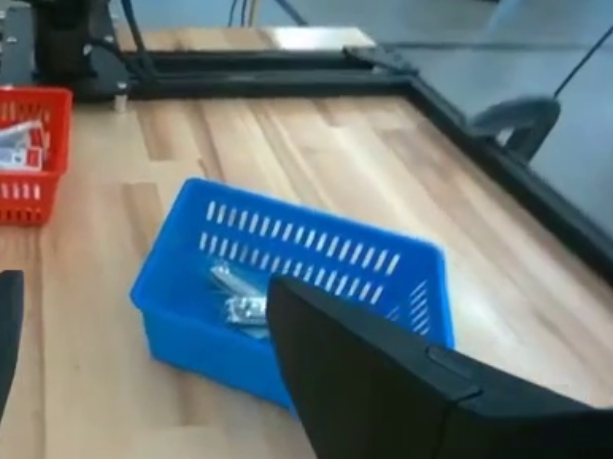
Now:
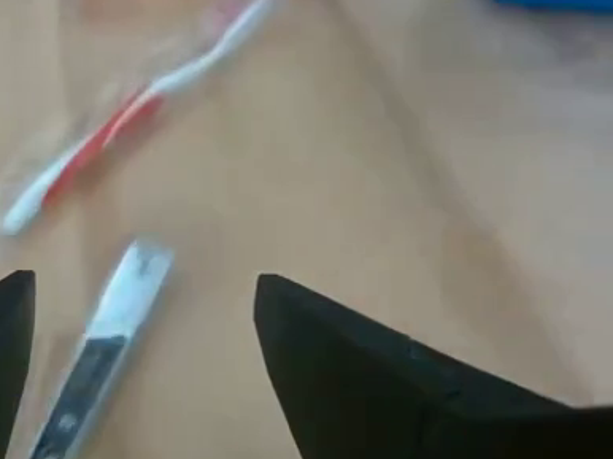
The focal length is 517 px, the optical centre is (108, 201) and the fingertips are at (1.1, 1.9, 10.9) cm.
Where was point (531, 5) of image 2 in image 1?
[173, 364]
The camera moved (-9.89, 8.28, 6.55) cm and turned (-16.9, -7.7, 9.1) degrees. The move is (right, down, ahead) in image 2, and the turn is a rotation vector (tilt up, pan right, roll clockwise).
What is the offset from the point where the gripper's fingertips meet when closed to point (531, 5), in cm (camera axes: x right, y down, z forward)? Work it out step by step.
Same point in image 1: (173, 364)
Lens distortion: small
Without the rotation = (173, 364) rotated by (16.9, 7.7, -9.1) degrees = (254, 192)
Disparity in x = 254 − 531 = -277 px
Pixels from centre = 254 − 108 = 146 px
Depth = (focal length × move right − pixels from centre × move ahead) ÷ disparity = (517 × (-9.89) − 146 × 6.55) ÷ (-277) = (-5113.13 − 956.3) ÷ (-277) = -6069.43 ÷ (-277) = 21.9 cm
Right of the camera ≈ 18.2 cm
Down from the camera ≈ -8.4 cm
From the fingertips = (right, down, depth) − fingertips = (18.2, -8.4, 21.9) − (1.1, 1.9, 10.9) = (17.1, -10.3, 11.0) cm
If I closed now, would that point be between the fingertips? no
